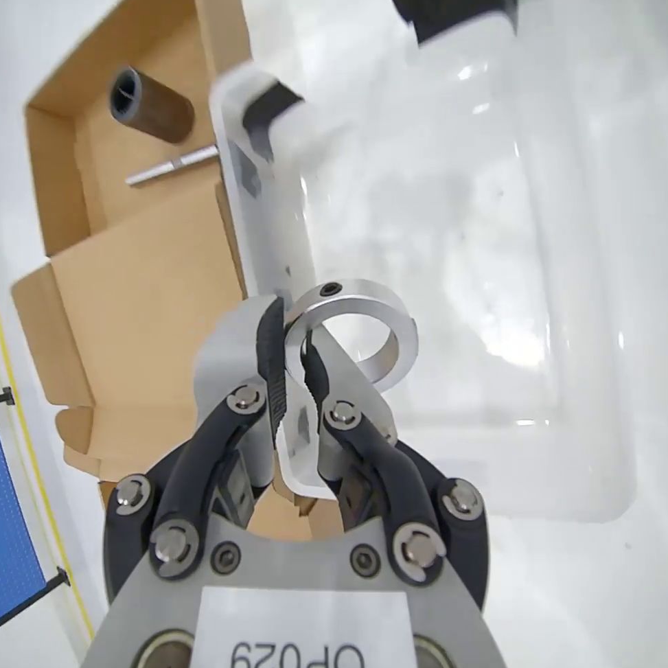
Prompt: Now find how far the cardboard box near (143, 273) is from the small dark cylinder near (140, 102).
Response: Estimated: 6.3 inches.

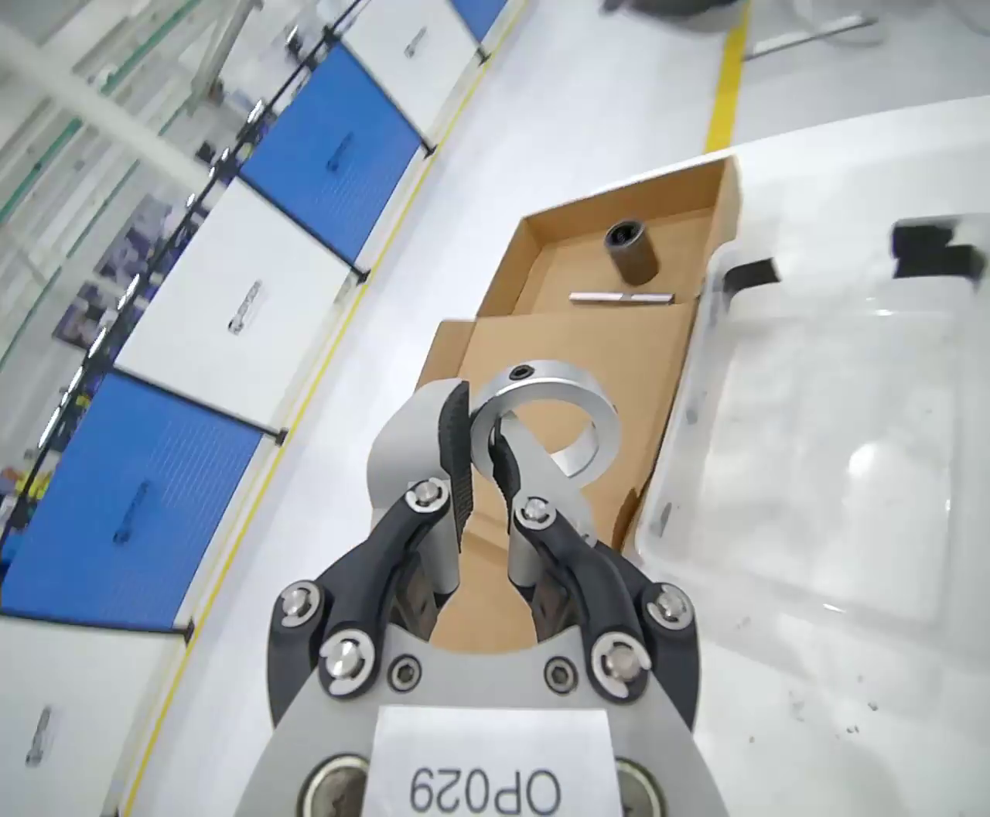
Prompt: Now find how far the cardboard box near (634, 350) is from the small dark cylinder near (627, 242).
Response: Estimated: 6.0 inches.

